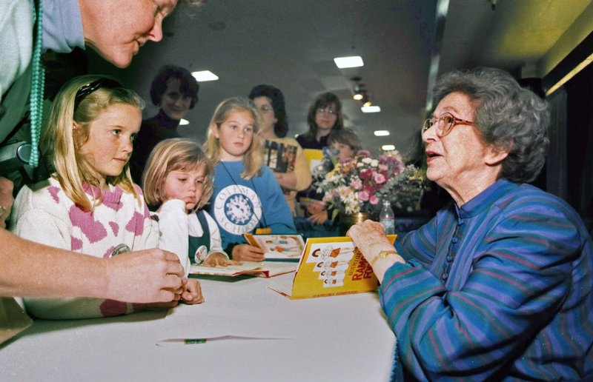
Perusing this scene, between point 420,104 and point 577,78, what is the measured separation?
1700 millimetres

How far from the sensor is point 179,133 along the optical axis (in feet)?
6.96

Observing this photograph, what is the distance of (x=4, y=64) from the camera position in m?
0.69

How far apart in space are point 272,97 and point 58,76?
1.60m

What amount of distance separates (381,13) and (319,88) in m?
0.64

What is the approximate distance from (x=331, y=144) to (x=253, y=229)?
934 mm

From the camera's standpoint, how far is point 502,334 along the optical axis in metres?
0.77

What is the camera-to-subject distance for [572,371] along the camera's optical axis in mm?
882

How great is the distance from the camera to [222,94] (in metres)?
2.44

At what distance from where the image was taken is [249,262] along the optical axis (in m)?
2.00

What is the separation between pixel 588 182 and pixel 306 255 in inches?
139

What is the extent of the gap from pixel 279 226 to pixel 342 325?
5.06 feet

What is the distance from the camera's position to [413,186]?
2.69 metres

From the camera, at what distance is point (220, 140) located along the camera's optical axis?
2.30 meters

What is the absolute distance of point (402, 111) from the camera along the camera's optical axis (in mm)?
3072

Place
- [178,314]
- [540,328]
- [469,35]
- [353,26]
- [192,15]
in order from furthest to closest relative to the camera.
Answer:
[469,35] → [353,26] → [192,15] → [178,314] → [540,328]

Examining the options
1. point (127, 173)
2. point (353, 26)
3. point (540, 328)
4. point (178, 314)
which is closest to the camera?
point (540, 328)

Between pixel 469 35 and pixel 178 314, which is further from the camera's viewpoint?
pixel 469 35

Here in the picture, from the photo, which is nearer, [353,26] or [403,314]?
[403,314]

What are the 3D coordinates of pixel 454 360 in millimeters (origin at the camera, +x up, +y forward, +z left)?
(-314, 782, -292)

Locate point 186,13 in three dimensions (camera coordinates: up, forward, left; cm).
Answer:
(97, 231, 60)

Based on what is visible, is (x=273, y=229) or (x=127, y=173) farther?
(x=273, y=229)

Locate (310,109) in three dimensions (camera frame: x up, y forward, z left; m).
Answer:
(0.55, 2.86, -0.09)
